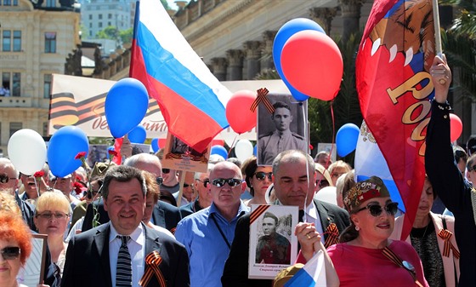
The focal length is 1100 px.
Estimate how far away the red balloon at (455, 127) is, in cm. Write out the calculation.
Edge pixels: (452, 113), (454, 142)
Physical size ≈ 36.5 cm
Apparent size = √((454 − 452)² + (142 − 113)²) = 29 px
Distance from the camera = focal length × physical size ÷ apparent size = 1100 × 36.5 ÷ 29 = 1384.5 cm
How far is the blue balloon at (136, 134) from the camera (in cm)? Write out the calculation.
Edge pixels: (140, 124), (140, 143)
Physical size ≈ 30.6 cm
Apparent size = 143 − 124 = 19 px
Distance from the camera = focal length × physical size ÷ apparent size = 1100 × 30.6 ÷ 19 = 1771.6 cm
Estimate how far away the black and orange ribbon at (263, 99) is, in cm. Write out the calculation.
Edge pixels: (257, 89), (272, 113)
Physical size ≈ 21.6 cm
Apparent size = √((272 − 257)² + (113 − 89)²) = 28 px
Distance from the camera = focal length × physical size ÷ apparent size = 1100 × 21.6 ÷ 28 = 848.6 cm
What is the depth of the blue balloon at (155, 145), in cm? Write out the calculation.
Edge pixels: (153, 138), (156, 152)
Physical size ≈ 27.4 cm
Apparent size = √((156 − 153)² + (152 − 138)²) = 14 px
Distance from the camera = focal length × physical size ÷ apparent size = 1100 × 27.4 ÷ 14 = 2152.9 cm
